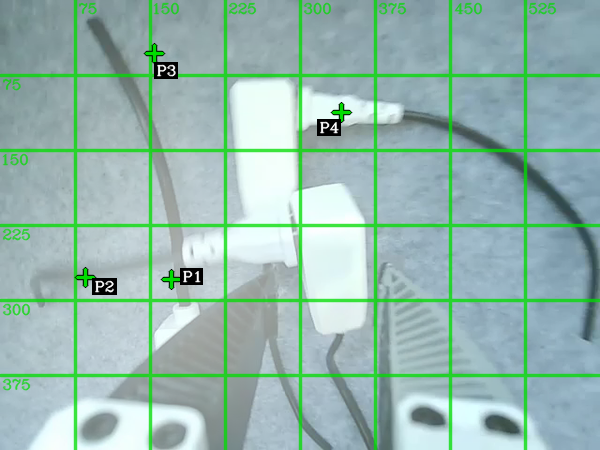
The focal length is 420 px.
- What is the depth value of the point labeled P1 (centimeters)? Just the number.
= 19.9
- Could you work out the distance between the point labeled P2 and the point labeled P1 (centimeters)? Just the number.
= 4.4
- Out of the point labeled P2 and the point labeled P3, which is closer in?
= point labeled P3
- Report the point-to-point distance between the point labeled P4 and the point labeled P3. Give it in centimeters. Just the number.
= 8.0
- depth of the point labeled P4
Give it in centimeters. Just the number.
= 14.6
